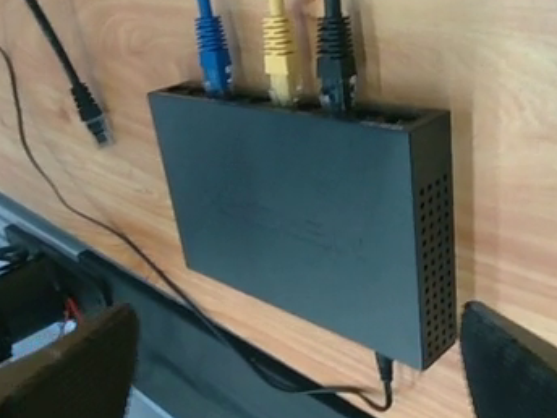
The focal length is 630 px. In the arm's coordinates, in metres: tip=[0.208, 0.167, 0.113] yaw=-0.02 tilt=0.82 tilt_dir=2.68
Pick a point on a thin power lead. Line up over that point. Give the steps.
Thin power lead: at (279, 386)
Going straight down, the gripper lands at: (512, 175)
Error right in the picture ~ -0.118 m
Error up in the picture ~ -0.181 m
Picture right, in the arm's axes = (cos(yaw), sin(yaw)) = (cos(-0.02), sin(-0.02)) = (1.000, -0.020)
Picture up, in the arm's axes = (-sin(yaw), cos(yaw)) = (0.020, 1.000)
Move = error right * picture right + error up * picture up = -0.118 * (1.000, -0.020) + (-0.181) * (0.020, 1.000) = (-0.122, -0.179) m
Goal = tip + move = (0.208, 0.167) + (-0.122, -0.179) = (0.086, -0.012) m
Length of the move = sqrt((-0.122)**2 + (-0.179)**2) = 0.217 m
Lined up already (within 0.02 m)? 0.217 >= 0.02, so no
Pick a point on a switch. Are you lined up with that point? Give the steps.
Switch: at (311, 224)
Going straight down, the gripper lands at: (512, 175)
Error right in the picture ~ -0.069 m
Error up in the picture ~ -0.037 m
Picture right, in the arm's axes = (cos(yaw), sin(yaw)) = (cos(-0.02), sin(-0.02)) = (1.000, -0.020)
Picture up, in the arm's axes = (-sin(yaw), cos(yaw)) = (0.020, 1.000)
Move = error right * picture right + error up * picture up = -0.069 * (1.000, -0.020) + (-0.037) * (0.020, 1.000) = (-0.070, -0.036) m
Goal = tip + move = (0.208, 0.167) + (-0.070, -0.036) = (0.138, 0.131) m
Length of the move = sqrt((-0.070)**2 + (-0.036)**2) = 0.079 m
Lined up (within 0.02 m)? 0.079 >= 0.02, so no
